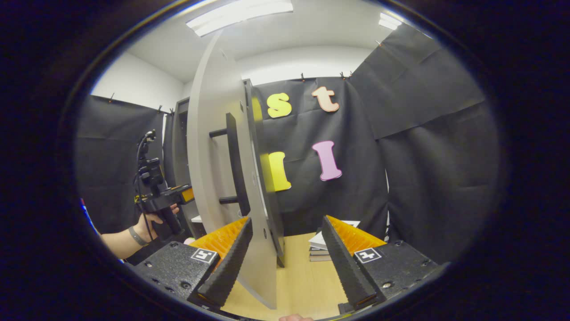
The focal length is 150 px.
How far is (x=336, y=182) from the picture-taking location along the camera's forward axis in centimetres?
88.3

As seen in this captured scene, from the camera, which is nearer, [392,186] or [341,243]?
[341,243]

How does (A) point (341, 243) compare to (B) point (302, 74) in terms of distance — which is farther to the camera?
(B) point (302, 74)

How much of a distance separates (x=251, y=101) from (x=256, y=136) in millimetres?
160

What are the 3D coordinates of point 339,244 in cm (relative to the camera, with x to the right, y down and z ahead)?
(4.0, 6.8, 8.4)

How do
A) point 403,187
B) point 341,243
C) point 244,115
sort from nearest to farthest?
point 341,243 → point 244,115 → point 403,187

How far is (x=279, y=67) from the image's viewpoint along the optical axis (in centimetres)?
108.5

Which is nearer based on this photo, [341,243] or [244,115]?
[341,243]

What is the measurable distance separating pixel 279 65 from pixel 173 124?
1.192m

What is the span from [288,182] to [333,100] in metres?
0.763

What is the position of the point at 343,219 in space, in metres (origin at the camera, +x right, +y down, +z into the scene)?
(0.397, 0.432, 0.864)

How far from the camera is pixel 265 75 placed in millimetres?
1097

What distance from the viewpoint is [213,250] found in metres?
0.076

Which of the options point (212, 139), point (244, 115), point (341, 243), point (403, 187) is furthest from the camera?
point (403, 187)

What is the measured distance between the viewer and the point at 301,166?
92.4cm

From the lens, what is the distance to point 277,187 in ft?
3.003

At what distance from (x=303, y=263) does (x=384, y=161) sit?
848mm

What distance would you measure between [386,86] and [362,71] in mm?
264

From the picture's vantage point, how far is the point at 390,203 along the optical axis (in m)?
0.776

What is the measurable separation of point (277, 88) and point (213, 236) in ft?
3.930

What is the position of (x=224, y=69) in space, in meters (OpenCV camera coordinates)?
(-0.135, -0.234, 0.223)

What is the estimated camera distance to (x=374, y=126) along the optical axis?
79.2 cm

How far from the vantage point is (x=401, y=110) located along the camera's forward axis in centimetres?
52.9
